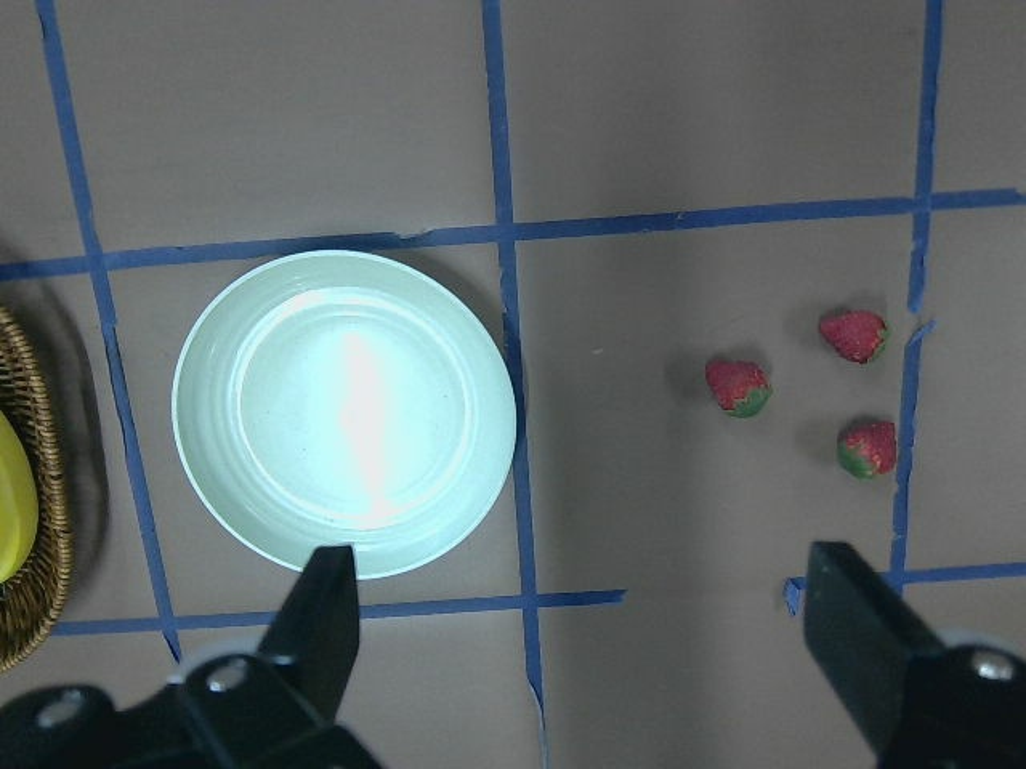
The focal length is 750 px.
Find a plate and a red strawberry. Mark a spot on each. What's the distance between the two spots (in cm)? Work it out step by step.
Plate: pixel (343, 412), depth ≈ 45.0 cm
Red strawberry: pixel (739, 385), depth ≈ 42.7 cm
Gap in the image plane ≈ 23.2 cm
Depth gap = 45.0 − 42.7 = 2.3 cm
Straight-line distance = √(gap in the image plane² + depth gap²) = √(23.2² + 2.3²) = 23.3 cm
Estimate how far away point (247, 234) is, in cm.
43.1
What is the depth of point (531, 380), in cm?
45.3
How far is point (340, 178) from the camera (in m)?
0.423
